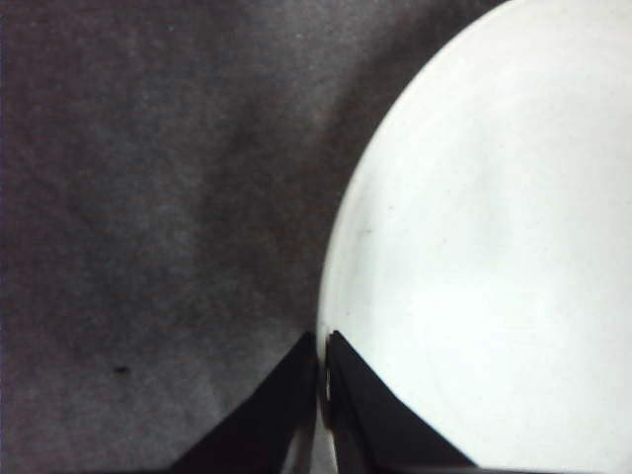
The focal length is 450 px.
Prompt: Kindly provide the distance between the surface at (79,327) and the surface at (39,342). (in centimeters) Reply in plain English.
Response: The segment joining the surface at (79,327) and the surface at (39,342) has a length of 1.0 centimeters.

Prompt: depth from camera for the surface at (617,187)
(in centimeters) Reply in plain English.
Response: The range from the camera to the surface at (617,187) is 16.0 centimeters.

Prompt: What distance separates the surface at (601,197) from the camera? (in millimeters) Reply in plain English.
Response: Seen from the camera, the surface at (601,197) lies at a depth of 160 millimeters.

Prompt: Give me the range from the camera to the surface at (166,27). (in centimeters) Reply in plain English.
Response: From the lens, the surface at (166,27) is about 12.2 centimeters away.

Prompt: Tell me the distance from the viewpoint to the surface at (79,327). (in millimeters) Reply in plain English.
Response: The z-distance from the camera to the surface at (79,327) is 122 millimeters.

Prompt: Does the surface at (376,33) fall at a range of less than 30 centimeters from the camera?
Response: yes

